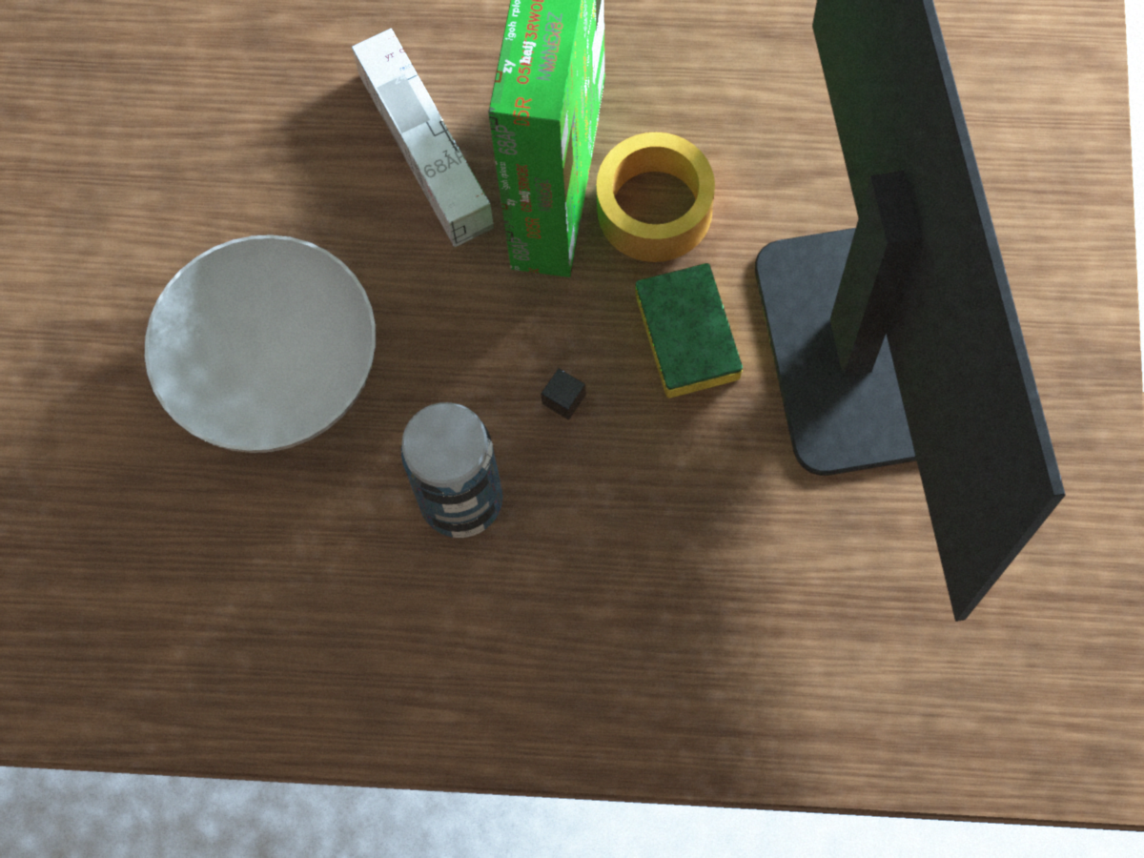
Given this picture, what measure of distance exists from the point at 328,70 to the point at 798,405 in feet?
1.772

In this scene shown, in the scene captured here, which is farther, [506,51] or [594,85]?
[594,85]

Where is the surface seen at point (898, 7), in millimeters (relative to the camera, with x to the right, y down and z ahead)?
(227, -294, 1242)

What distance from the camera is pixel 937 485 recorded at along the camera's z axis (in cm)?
136.3

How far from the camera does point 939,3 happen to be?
5.456 feet

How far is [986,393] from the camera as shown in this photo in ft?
3.866

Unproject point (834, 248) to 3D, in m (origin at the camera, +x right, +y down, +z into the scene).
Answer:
(0.232, -0.159, 1.574)

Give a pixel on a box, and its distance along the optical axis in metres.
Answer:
(546, 126), 1.324 metres

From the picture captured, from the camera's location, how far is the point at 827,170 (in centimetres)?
161.0

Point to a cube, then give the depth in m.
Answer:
[563, 394], 1.517 m

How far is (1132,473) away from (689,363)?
15.16 inches

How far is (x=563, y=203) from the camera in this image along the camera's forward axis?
4.733ft

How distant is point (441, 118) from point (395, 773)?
1.875 ft

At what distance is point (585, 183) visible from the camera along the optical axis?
1599 millimetres

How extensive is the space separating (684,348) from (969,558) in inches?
13.40

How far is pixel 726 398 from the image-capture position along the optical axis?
1.541 metres

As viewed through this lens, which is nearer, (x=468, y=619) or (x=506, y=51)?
(x=506, y=51)

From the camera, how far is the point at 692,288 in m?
1.546
